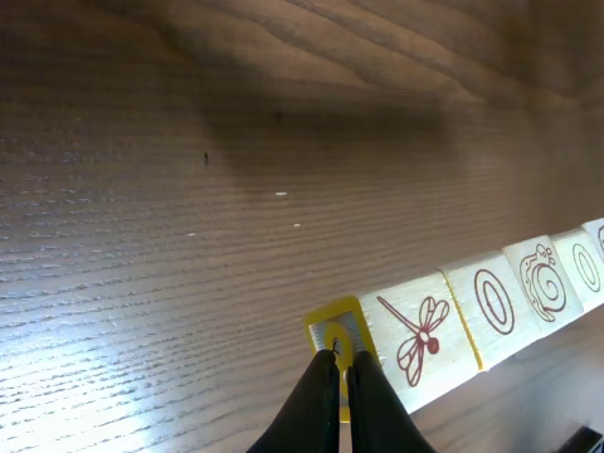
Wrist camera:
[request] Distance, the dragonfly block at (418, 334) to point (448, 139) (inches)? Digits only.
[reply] 7.5
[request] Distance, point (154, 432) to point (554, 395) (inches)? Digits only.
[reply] 17.1
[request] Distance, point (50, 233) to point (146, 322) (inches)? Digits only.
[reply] 1.9
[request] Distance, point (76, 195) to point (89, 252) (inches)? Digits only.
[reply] 0.8
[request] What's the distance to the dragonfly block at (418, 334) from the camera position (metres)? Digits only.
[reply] 0.098
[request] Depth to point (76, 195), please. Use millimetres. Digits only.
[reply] 149
